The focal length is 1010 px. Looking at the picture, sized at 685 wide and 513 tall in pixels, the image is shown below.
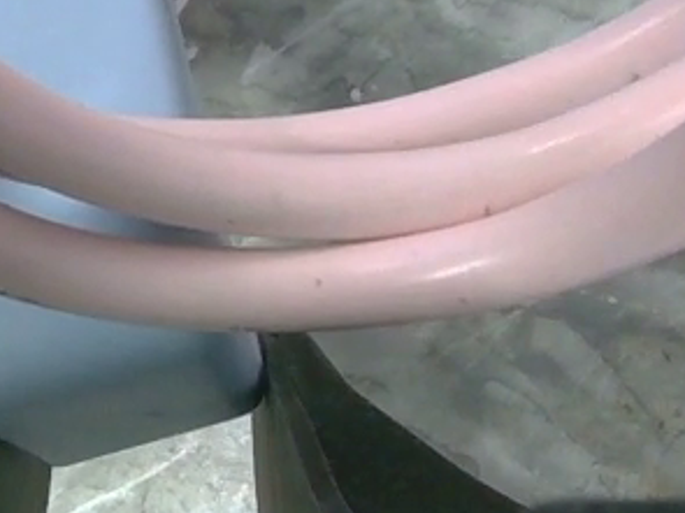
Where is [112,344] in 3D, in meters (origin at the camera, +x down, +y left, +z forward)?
(0.008, 0.022, 0.093)

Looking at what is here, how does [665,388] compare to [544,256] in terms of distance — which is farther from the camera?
[665,388]

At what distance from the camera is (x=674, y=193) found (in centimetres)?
7.6

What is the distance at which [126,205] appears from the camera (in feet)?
0.263

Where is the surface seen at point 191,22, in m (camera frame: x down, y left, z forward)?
(-0.047, 0.031, 0.199)

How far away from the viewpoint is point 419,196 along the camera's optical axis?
83mm

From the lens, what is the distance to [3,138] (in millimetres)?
73

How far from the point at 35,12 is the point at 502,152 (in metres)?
0.047

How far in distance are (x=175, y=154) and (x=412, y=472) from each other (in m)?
0.033

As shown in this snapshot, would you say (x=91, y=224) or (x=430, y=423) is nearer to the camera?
(x=91, y=224)

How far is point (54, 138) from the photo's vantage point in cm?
7.5

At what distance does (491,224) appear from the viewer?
0.083 m

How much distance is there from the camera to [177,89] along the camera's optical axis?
93 mm

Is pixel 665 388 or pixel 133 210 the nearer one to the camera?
pixel 133 210

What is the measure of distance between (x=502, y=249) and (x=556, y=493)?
9.7 cm

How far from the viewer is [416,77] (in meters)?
0.183

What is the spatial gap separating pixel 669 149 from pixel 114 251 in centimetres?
4.3

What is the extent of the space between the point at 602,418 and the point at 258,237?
98mm

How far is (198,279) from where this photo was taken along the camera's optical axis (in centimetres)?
8.4

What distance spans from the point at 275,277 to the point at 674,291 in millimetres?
99

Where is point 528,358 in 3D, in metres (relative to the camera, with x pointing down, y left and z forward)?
(0.016, -0.029, 0.172)
